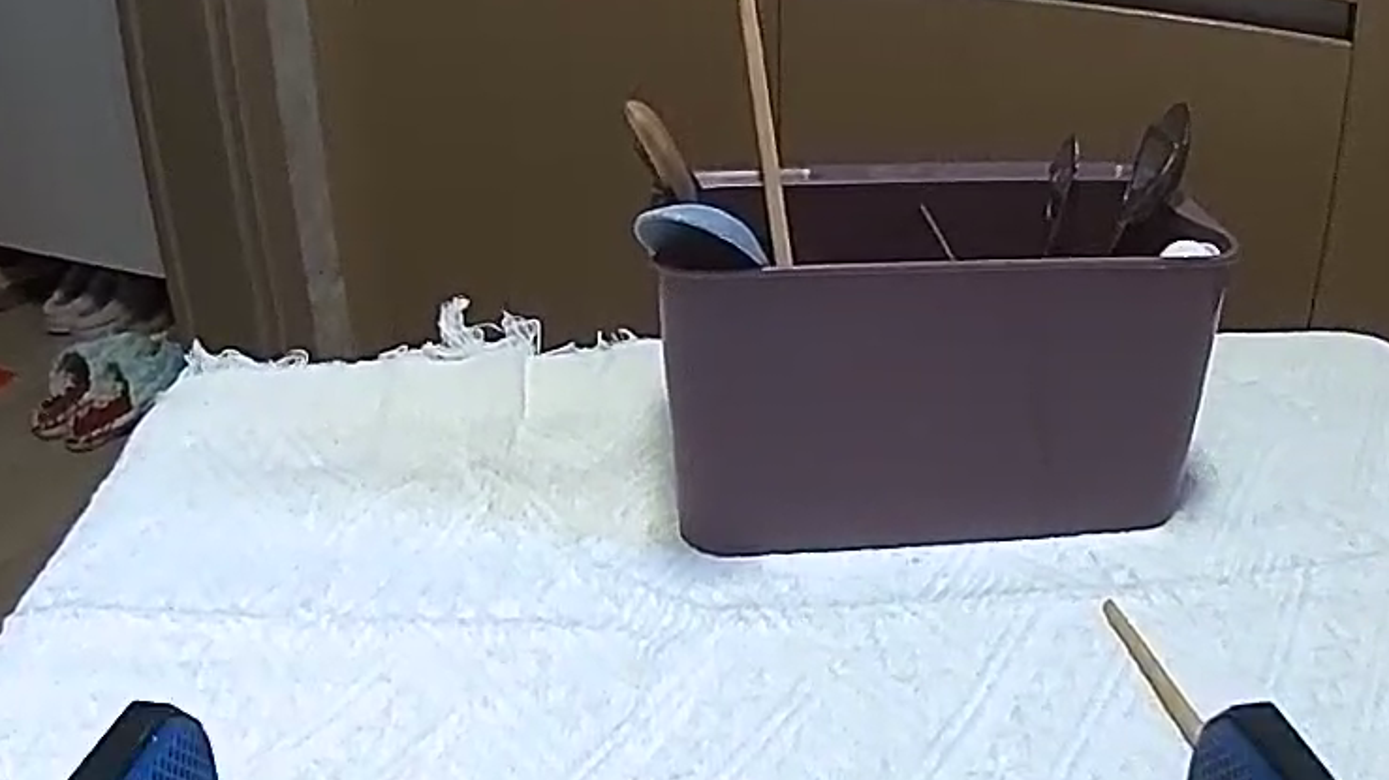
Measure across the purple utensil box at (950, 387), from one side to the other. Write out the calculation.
Physical size: about 13.4 cm
Edge pixels: (941, 166), (957, 540)
Apparent size = sqrt((957 - 941)^2 + (540 - 166)^2) = 374 px
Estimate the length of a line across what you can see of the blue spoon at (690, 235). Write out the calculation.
Physical size: about 3.5 cm
Edge pixels: (636, 235), (754, 235)
Apparent size = 754 - 636 = 118 px
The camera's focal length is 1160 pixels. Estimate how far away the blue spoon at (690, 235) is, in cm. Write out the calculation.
Depth = focal length * physical size / apparent size = 1160 * 3.5 / 118 = 34.4 cm
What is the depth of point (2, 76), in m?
1.62
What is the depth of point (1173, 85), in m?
0.79
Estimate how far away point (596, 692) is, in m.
0.33
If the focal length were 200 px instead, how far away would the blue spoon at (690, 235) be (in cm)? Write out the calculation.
Depth = focal length * physical size / apparent size = 200 * 3.5 / 118 = 5.9 cm
